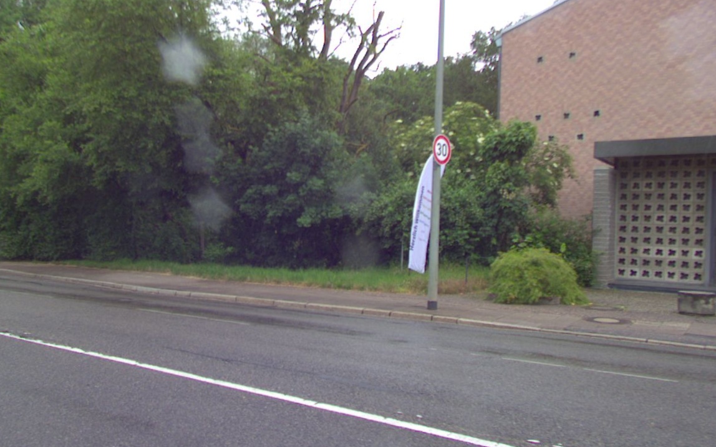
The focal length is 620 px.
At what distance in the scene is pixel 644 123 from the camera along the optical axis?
22.3m

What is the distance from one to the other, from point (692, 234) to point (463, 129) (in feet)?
22.9

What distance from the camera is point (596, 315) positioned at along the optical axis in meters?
12.8

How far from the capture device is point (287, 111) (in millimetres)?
21855

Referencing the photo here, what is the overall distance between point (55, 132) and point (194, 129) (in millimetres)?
7117

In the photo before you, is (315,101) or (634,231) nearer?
(634,231)

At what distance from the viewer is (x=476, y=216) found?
1827 cm

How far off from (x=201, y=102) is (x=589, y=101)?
13514 mm

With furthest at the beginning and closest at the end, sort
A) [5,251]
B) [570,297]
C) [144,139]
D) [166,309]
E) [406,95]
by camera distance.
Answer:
[406,95]
[5,251]
[144,139]
[570,297]
[166,309]

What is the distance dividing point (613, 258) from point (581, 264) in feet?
3.27

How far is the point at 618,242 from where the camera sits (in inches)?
756

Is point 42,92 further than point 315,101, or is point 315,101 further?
point 42,92

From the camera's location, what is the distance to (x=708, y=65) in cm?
2146

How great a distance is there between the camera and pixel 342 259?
22439 millimetres

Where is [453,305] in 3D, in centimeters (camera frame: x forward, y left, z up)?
(1384, -200, -173)

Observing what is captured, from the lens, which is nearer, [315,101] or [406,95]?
[315,101]

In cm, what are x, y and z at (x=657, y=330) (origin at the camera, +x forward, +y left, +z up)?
(1125, -490, -172)

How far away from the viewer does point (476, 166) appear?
21.0 metres

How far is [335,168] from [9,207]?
1958cm

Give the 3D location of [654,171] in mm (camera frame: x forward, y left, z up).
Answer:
(18798, -8128, 1409)

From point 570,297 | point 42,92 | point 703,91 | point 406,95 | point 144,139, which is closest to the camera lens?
point 570,297

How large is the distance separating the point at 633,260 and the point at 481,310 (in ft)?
25.5

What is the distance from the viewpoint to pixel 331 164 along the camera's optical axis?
80.4 ft
